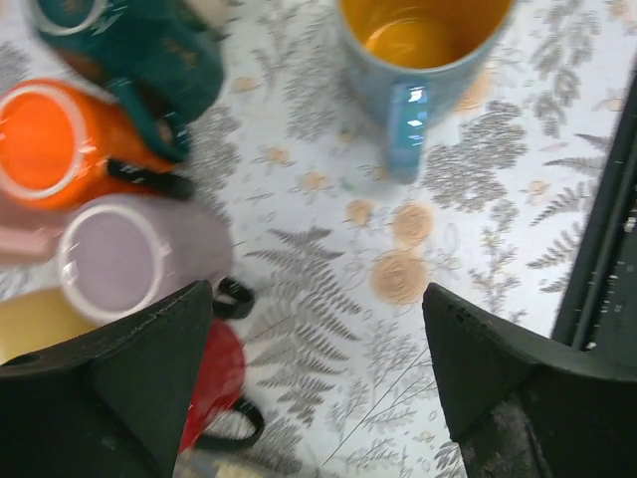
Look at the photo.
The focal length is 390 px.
Input: If y counts upward from the bottom of the image, does min(y of the red mug at (215, 382), y of the lilac mug at (109, 261)) equal the y of the red mug at (215, 382)?
Output: yes
Input: If this photo were rotated 90 degrees clockwise, would the blue mug at (418, 50) be above or below the red mug at (215, 382)?
Output: below
Input: If this photo were mirrored horizontally, would the lilac mug at (109, 261) appear to the right or left of the blue mug at (418, 50)?
Output: right
Input: With pixel x growing to the right, is the x of the red mug at (215, 382) minus the x of the lilac mug at (109, 261) negative or positive?
Output: positive
